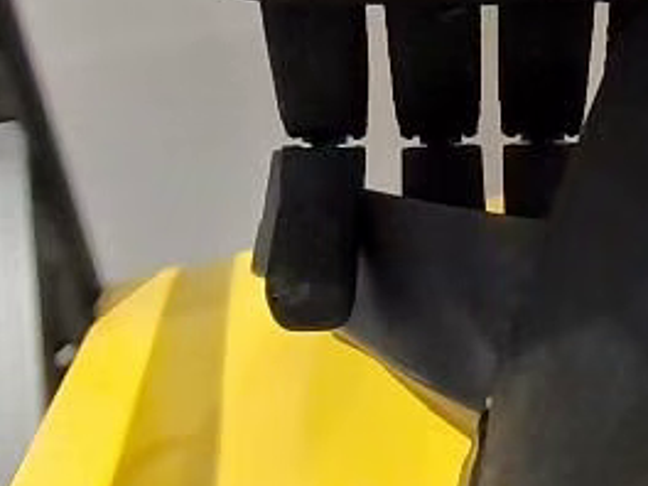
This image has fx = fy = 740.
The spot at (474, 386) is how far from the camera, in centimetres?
10
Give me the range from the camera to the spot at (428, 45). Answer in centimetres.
13
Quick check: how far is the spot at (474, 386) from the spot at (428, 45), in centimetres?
6
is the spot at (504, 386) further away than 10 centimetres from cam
No
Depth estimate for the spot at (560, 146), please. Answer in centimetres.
13
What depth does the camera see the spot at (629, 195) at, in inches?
2
